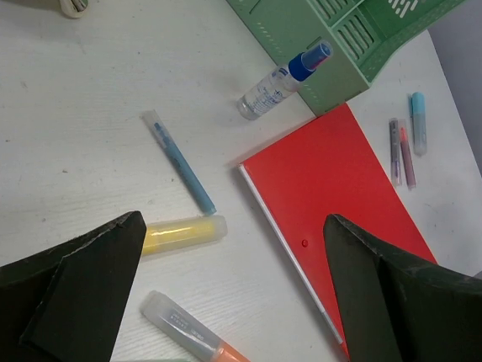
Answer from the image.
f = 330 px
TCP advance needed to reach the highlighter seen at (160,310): 1.4 cm
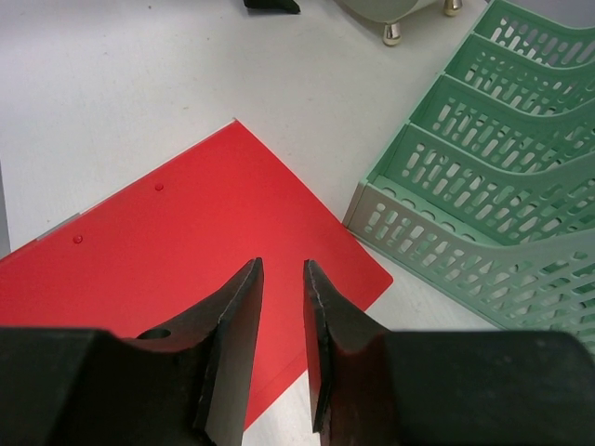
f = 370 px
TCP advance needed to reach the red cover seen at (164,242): 12.3 cm
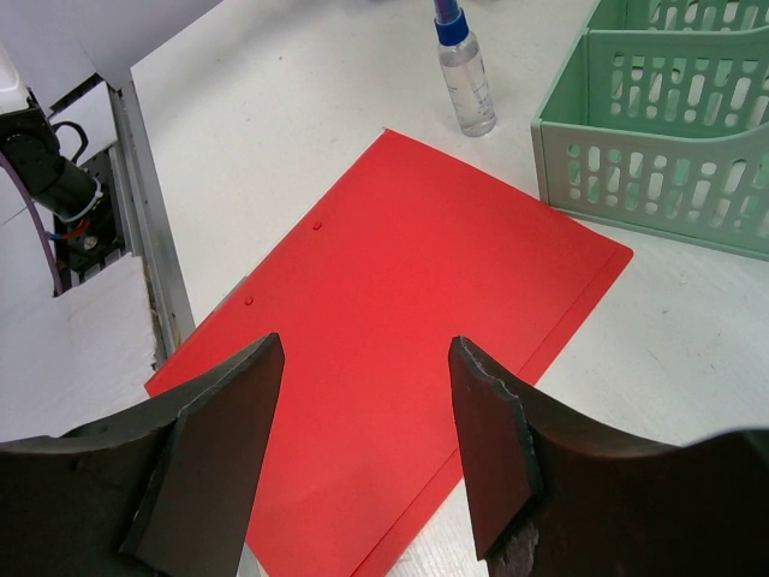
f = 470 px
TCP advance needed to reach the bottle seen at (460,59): 27.9 cm
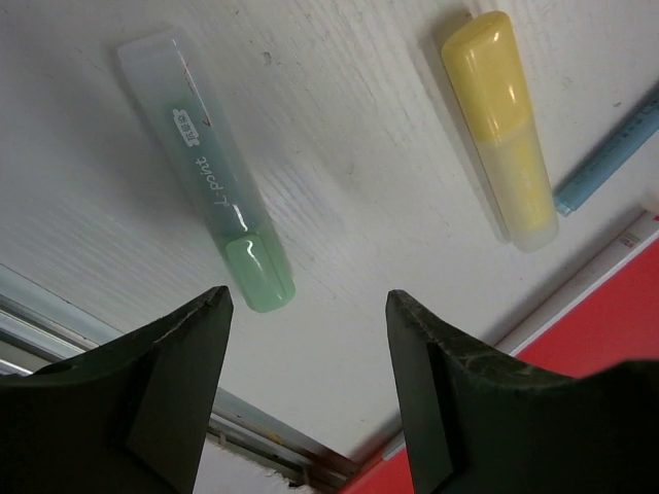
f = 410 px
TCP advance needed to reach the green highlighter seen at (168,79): 3.9 cm
